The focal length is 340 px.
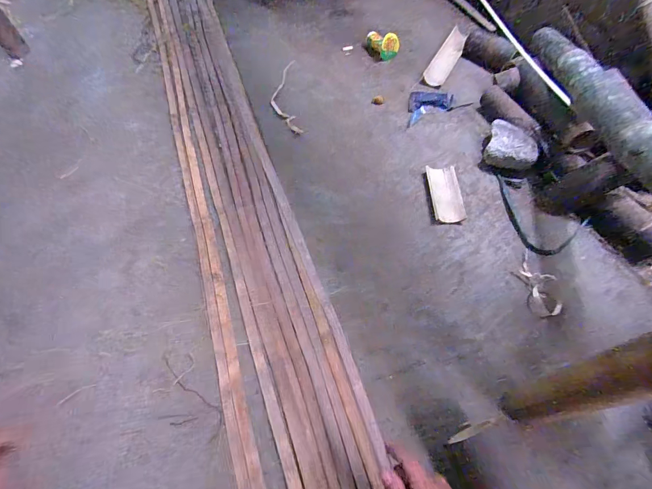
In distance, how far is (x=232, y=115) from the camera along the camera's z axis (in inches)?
38.27

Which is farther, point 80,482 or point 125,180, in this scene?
point 125,180

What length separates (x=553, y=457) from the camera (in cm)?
52.5

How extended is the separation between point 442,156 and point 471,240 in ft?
0.789

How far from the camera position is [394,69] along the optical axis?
104.6 centimetres

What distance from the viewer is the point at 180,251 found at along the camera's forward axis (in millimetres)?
741

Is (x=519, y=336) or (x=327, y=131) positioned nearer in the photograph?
(x=519, y=336)

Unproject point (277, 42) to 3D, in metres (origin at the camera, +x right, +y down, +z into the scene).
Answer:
(-0.161, -0.668, 1.134)

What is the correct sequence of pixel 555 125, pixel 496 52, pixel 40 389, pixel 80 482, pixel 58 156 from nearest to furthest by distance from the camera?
pixel 80 482 → pixel 40 389 → pixel 555 125 → pixel 58 156 → pixel 496 52

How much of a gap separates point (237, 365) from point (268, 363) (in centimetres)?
5.8

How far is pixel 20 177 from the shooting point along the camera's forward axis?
2.762 ft

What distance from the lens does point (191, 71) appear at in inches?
41.89

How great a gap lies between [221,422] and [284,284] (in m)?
0.266

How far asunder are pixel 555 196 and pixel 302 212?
581 millimetres

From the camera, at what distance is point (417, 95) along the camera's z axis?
988 millimetres

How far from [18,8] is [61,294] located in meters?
1.247

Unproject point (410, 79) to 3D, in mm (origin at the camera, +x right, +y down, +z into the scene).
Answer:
(252, -493, 1022)

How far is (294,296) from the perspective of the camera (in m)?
0.684

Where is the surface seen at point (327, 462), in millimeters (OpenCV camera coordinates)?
(2, 344, 540)

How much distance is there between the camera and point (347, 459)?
54.3 centimetres

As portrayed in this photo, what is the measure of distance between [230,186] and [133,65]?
0.631m

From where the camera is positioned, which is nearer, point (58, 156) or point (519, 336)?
point (519, 336)

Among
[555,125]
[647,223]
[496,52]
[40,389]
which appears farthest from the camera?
[496,52]
